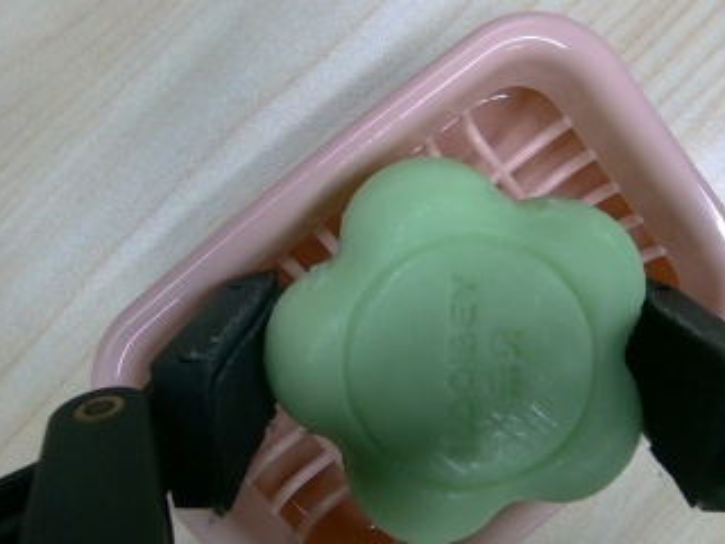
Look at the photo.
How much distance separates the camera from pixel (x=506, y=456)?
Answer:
around 6.8 centimetres
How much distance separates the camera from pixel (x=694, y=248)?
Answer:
around 9.6 centimetres
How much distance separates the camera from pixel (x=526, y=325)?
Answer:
around 6.6 centimetres
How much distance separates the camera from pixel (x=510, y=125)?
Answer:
around 11.3 centimetres
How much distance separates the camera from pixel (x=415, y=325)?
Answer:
around 6.7 centimetres
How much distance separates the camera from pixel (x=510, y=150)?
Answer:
around 11.4 centimetres
